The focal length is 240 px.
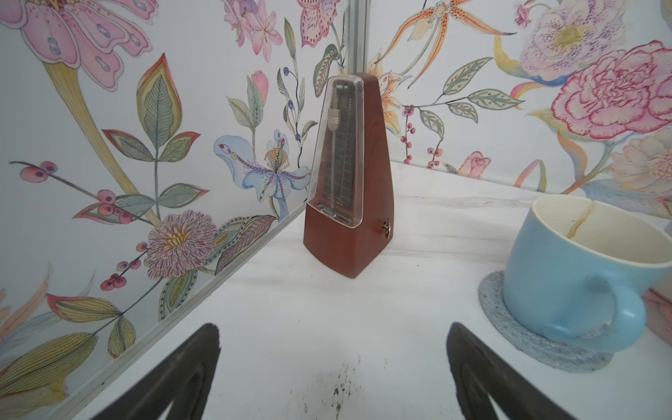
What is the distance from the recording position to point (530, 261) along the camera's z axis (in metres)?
0.202

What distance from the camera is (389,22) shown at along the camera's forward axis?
0.482 meters

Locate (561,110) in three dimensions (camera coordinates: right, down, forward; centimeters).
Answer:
(39.9, -15.3, 41.1)

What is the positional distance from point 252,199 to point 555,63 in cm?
54.6

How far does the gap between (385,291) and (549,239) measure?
154 mm

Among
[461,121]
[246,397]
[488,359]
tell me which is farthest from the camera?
[461,121]

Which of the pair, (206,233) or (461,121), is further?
(461,121)

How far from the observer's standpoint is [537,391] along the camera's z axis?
0.062m

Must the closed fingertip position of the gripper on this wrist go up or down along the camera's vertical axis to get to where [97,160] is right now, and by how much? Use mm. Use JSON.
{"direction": "up", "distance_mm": 88}

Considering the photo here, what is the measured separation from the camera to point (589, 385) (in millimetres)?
194

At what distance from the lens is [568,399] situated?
0.186 meters

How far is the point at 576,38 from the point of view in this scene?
0.369 meters

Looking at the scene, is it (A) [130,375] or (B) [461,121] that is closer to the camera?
(A) [130,375]

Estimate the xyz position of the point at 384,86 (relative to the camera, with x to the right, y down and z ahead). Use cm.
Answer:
(11.9, -25.2, 54.0)

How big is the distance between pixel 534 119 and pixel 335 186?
426mm

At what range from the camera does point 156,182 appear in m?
0.261

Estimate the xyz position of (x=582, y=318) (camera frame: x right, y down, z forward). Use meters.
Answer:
(0.195, 0.084, 0.184)

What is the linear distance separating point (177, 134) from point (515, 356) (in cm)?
40.1

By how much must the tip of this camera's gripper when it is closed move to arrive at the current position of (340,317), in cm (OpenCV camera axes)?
(0.9, 5.9, 15.0)

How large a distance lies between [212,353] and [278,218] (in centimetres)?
36.6

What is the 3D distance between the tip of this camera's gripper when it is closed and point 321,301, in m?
0.174

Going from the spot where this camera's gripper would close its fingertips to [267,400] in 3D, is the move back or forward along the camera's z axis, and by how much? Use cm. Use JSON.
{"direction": "forward", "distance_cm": 9.5}

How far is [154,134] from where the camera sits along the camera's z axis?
9.77 inches

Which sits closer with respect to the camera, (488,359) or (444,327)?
(488,359)

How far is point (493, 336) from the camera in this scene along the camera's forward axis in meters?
0.228

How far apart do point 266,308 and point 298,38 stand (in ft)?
1.256

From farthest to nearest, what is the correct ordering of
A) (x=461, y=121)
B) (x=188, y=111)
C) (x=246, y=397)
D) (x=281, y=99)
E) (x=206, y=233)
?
(x=461, y=121) > (x=281, y=99) > (x=206, y=233) > (x=188, y=111) > (x=246, y=397)
